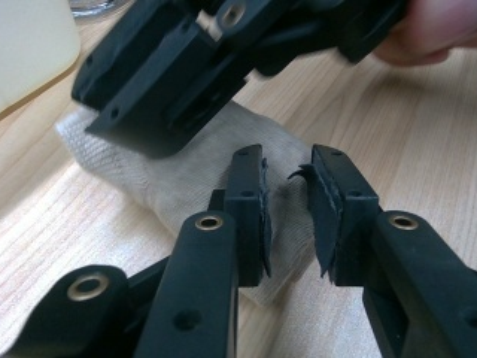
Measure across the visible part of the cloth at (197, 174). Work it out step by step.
Real span ~ 4.4 cm
Edge pixels: (161, 221), (248, 111)
Apparent span = sqrt((248 - 161)**2 + (221 - 111)**2) = 140 px
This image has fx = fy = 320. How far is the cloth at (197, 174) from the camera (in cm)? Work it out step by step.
Depth = focal length * real span / apparent span = 320 * 4.4 / 140 = 10.1 cm
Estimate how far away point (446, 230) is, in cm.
13.0
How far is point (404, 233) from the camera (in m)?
0.061
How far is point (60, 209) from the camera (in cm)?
12.1
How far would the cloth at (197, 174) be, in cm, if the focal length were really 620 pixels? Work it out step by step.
Depth = focal length * real span / apparent span = 620 * 4.4 / 140 = 19.5 cm
